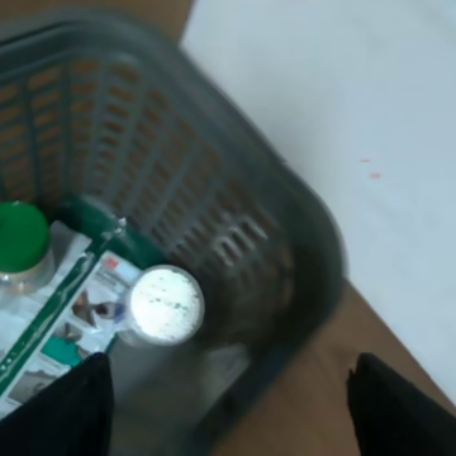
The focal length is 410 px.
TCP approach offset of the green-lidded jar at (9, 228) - 10.9 inches
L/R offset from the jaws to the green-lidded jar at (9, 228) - 8.3 inches to the left
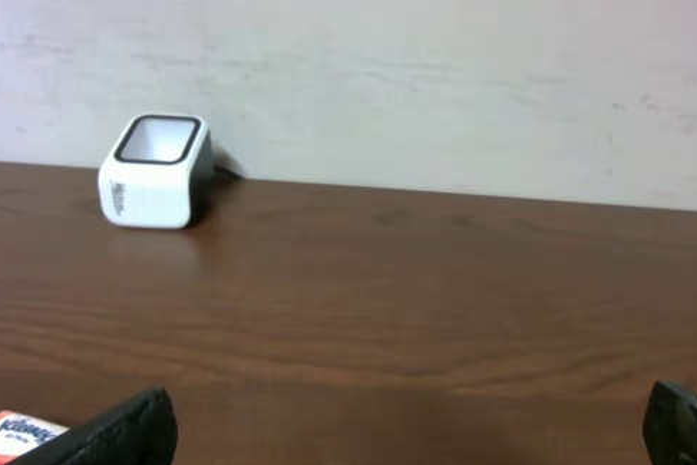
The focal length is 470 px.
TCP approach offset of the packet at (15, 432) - 4.0 inches
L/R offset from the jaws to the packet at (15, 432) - 7.7 inches to the left
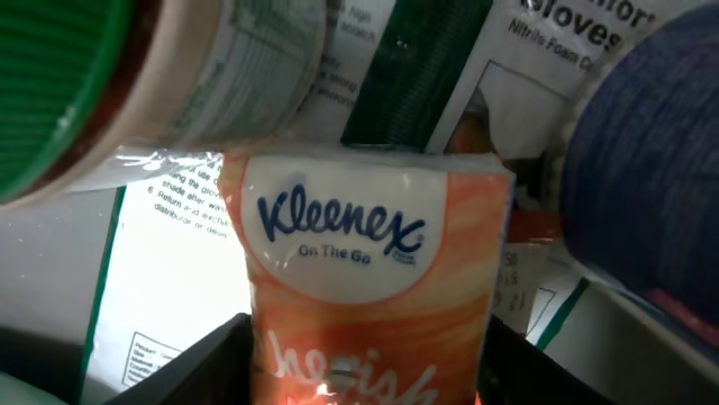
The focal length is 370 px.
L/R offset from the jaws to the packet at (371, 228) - 0.1 inches to the right
